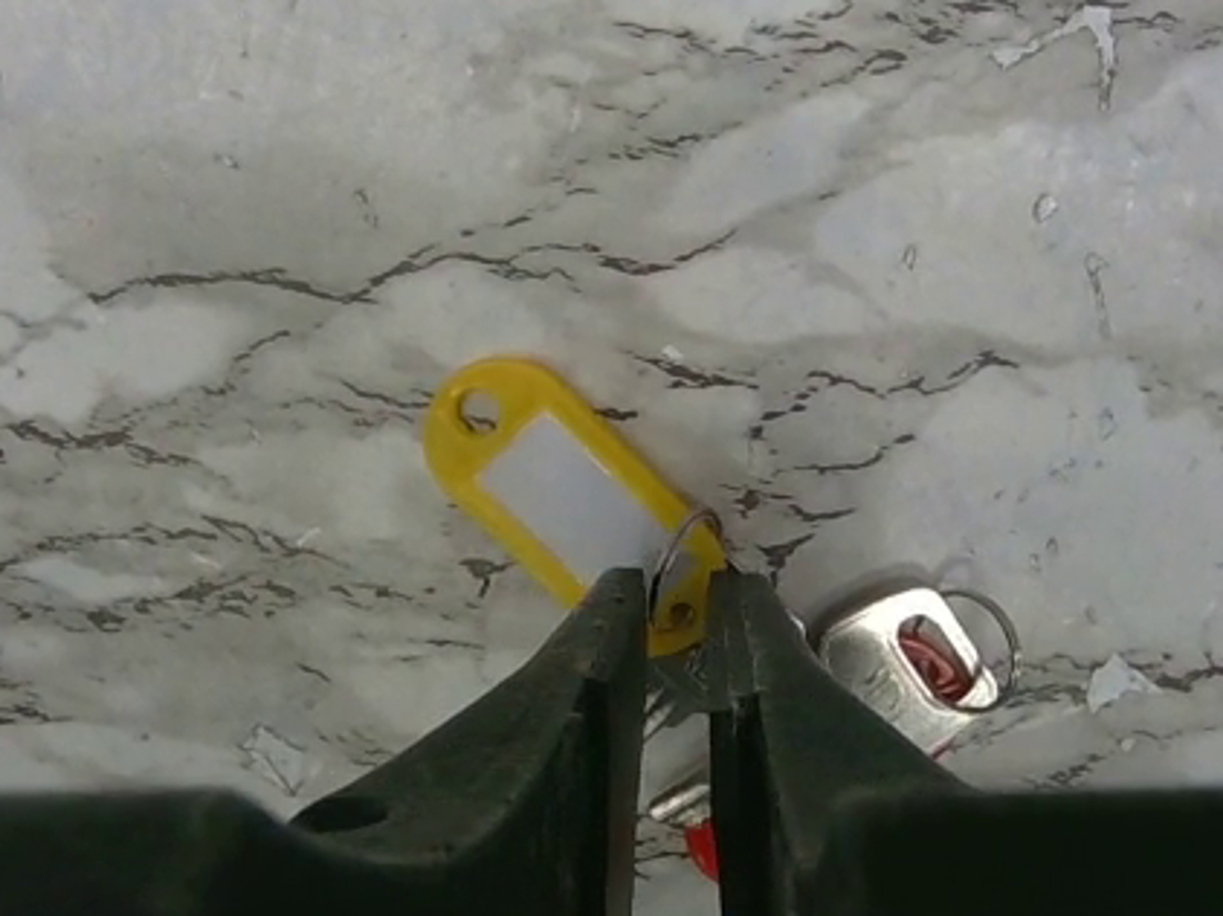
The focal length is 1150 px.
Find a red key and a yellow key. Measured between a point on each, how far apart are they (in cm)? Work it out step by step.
Red key: pixel (914, 650), depth ≈ 16.1 cm
Yellow key: pixel (557, 500), depth ≈ 15.8 cm
Difference across the image ≈ 5.4 cm
Depth difference = 16.1 - 15.8 = 0.3 cm
Total distance = √(difference across the image² + depth difference²) = √(5.4² + 0.3²) = 5.4 cm
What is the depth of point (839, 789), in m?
0.08
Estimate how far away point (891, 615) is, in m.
0.16
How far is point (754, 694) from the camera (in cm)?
9.9
